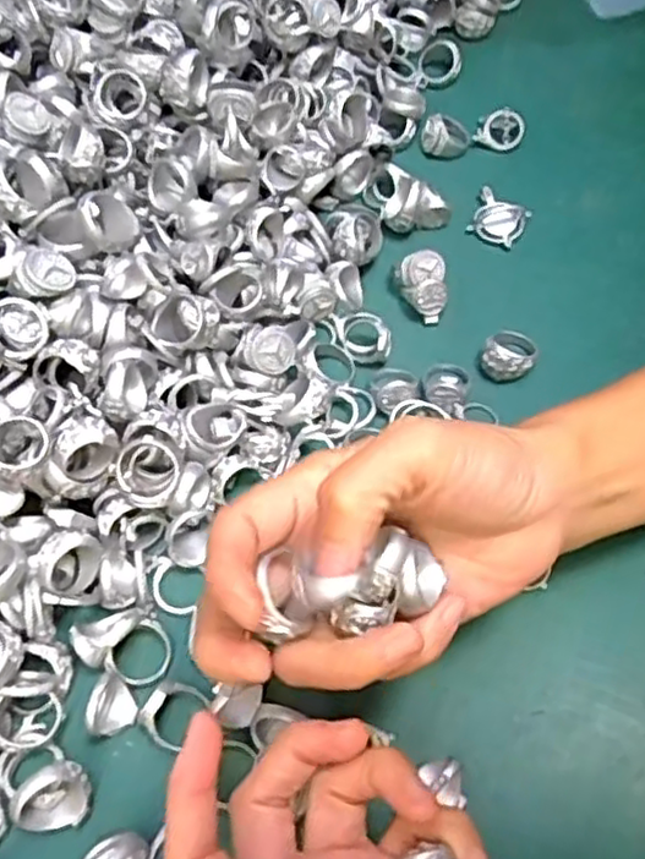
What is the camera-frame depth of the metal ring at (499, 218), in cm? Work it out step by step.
Edge pixels: (475, 208), (522, 235)
True span parallel to the image plane ≈ 2.9 cm
Span in pixels = √((522 − 475)² + (235 − 208)²) = 54 px
Focal length ≈ 810 px
Distance from the camera = focal length × true span / span in pixels = 810 × 2.9 / 54 = 43.5 cm
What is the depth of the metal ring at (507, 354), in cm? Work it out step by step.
Edge pixels: (477, 358), (537, 357)
True span parallel to the image plane ≈ 2.8 cm
Span in pixels = √((537 − 477)² + (358 − 357)²) = 60 px
Distance from the camera = focal length × true span / span in pixels = 810 × 2.8 / 60 = 37.8 cm
